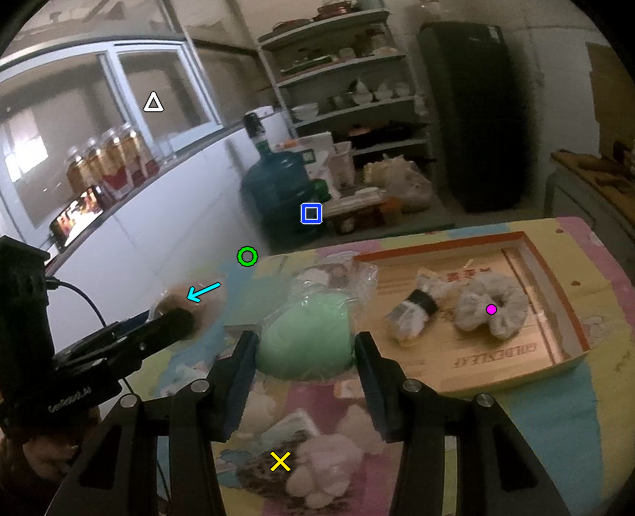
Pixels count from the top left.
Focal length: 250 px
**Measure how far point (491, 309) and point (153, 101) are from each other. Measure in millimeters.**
approximately 1254 millimetres

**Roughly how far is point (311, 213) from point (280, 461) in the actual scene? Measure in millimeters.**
approximately 951 millimetres

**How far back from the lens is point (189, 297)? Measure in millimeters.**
approximately 142 millimetres

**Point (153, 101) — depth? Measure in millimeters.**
approximately 743 millimetres

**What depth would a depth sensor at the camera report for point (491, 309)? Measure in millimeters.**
approximately 230 millimetres

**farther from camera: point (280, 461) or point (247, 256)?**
point (247, 256)

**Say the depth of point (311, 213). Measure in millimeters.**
approximately 1045 millimetres

